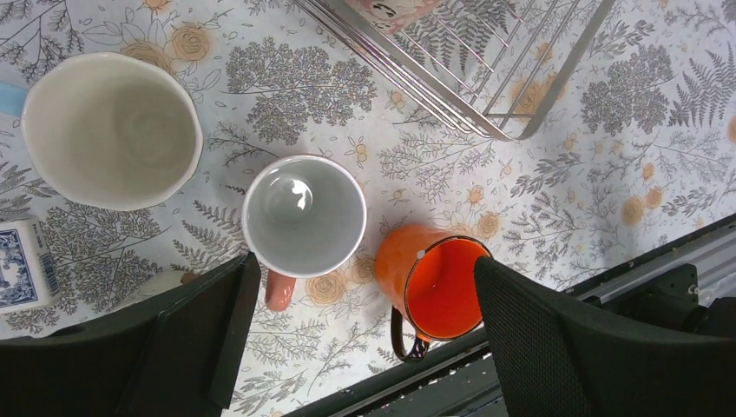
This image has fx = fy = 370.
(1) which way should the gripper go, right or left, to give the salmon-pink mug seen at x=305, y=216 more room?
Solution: Right.
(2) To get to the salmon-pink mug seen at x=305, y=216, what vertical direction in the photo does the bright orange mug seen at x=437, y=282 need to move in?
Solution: Up.
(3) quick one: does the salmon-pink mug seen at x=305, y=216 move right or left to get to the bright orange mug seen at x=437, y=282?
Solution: Right.
